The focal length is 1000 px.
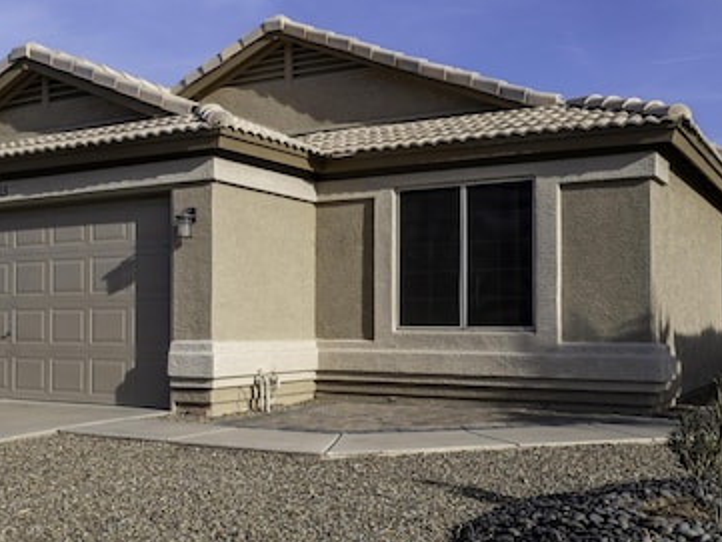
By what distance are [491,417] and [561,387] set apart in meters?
1.04

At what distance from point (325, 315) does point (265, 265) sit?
4.65ft

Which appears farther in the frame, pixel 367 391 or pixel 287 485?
pixel 367 391

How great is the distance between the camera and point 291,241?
1285 centimetres

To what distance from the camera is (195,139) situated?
11.4 m

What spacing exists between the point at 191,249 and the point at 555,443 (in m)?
4.72

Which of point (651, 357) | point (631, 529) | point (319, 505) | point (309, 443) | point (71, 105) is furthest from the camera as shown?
point (71, 105)

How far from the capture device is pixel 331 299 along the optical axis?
1327cm

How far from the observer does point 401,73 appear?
46.5 feet

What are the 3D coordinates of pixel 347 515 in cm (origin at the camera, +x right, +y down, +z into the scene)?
(-9, 156, 638)

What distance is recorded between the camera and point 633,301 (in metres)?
11.4

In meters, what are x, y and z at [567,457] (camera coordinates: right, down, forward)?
(1.74, 1.58, 8.53)

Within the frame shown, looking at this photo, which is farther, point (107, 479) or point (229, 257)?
point (229, 257)

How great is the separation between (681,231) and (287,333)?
5.22 meters

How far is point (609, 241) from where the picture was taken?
1156 centimetres

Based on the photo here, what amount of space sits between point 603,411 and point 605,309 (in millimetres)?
1164

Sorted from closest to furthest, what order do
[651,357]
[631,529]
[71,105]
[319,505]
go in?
1. [631,529]
2. [319,505]
3. [651,357]
4. [71,105]

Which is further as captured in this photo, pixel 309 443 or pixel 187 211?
pixel 187 211

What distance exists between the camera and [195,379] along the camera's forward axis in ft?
36.6

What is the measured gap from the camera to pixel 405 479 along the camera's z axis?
7578mm

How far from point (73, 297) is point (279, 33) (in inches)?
198

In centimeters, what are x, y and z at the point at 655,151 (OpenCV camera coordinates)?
(326, -133, 1138)

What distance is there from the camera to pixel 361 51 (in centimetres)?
1418
